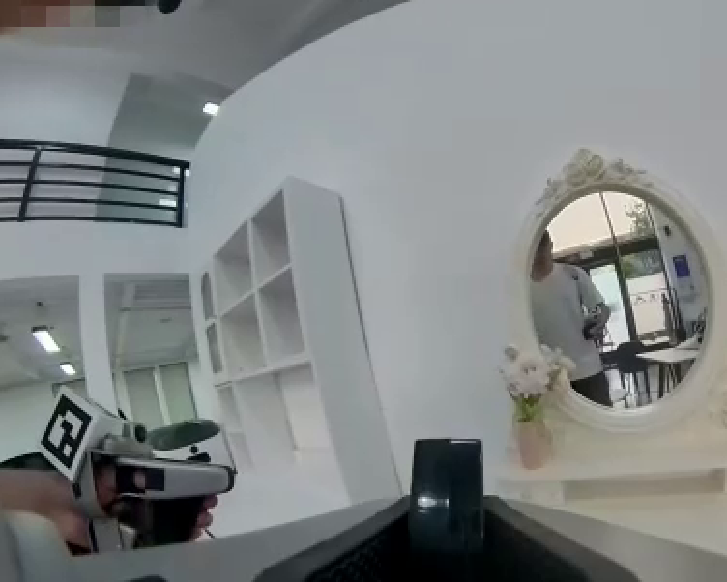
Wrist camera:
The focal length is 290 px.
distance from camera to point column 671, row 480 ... 0.333 m
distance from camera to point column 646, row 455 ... 0.385 m
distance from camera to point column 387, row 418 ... 1.027 m
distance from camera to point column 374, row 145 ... 1.152 m
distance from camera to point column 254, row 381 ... 1.460 m
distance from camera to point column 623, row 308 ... 0.527 m
